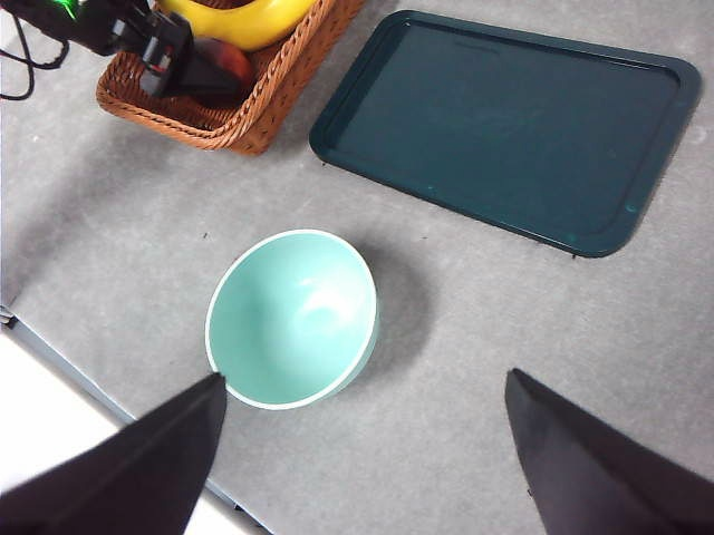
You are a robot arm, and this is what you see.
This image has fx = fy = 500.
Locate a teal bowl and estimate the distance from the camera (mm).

column 292, row 318, 373 mm

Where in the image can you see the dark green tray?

column 502, row 124

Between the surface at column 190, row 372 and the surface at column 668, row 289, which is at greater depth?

The surface at column 190, row 372.

